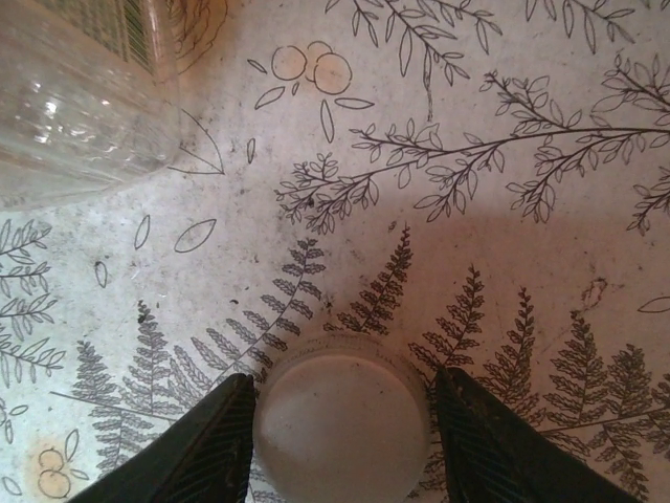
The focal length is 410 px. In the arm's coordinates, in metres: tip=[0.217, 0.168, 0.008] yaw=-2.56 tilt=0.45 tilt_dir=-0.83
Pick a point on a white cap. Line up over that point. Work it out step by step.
White cap: at (342, 441)
Going straight down, the gripper lands at: (345, 391)
Gap right in the picture ≈ 0.000 m
Gap up in the picture ≈ -0.007 m
Picture right, in the arm's axes = (cos(yaw), sin(yaw)) = (cos(-2.56), sin(-2.56)) = (-0.836, -0.549)
Picture up, in the arm's axes = (-sin(yaw), cos(yaw)) = (0.549, -0.836)
Move = gap right × picture right + gap up × picture up = 0.000 × (-0.836, -0.549) + (-0.007) × (0.549, -0.836) = (-0.004, 0.006) m
Target = tip + move = (0.217, 0.168) + (-0.004, 0.006) = (0.213, 0.174) m
Length of the move = √((-0.004)² + 0.006²) = 0.007 m
Lined up before moving (within 0.02 m)? 0.007 < 0.02, so yes
